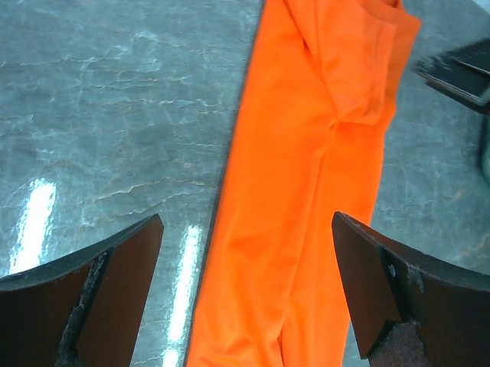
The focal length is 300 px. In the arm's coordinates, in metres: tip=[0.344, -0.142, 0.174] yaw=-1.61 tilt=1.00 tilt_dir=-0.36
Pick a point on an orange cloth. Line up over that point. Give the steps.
Orange cloth: at (329, 57)
Going straight down, the gripper lands at: (175, 210)
Offset right in the image ~ 0.172 m
Offset up in the image ~ 0.176 m
Image right, in the arm's axes = (cos(yaw), sin(yaw)) = (cos(-1.61), sin(-1.61)) = (-0.039, -0.999)
Image up, in the arm's axes = (-sin(yaw), cos(yaw)) = (0.999, -0.039)
Move = offset right * image right + offset up * image up = 0.172 * (-0.039, -0.999) + 0.176 * (0.999, -0.039) = (0.169, -0.179) m
New position = tip + move = (0.344, -0.142) + (0.169, -0.179) = (0.513, -0.321) m
Length of the move = sqrt(0.169**2 + (-0.179)**2) = 0.246 m
Already lined up (within 0.02 m)? 0.246 >= 0.02, so no
